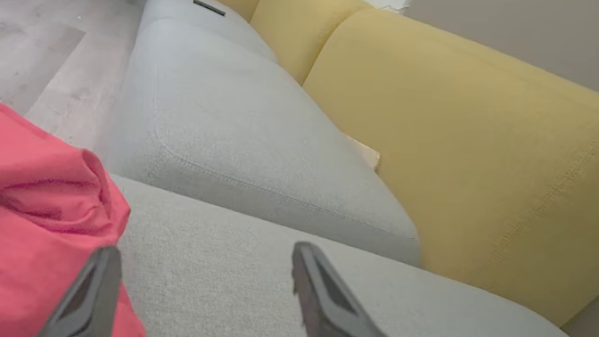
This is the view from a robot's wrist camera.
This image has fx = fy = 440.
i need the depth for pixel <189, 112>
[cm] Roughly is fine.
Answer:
75 centimeters.
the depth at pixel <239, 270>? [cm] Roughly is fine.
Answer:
37 centimeters.
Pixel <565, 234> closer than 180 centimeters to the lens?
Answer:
Yes.
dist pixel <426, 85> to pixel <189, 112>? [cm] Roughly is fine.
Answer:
61 centimeters.
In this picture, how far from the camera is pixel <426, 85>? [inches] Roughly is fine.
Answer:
44 inches.
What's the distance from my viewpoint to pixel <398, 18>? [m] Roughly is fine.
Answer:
1.49 meters.
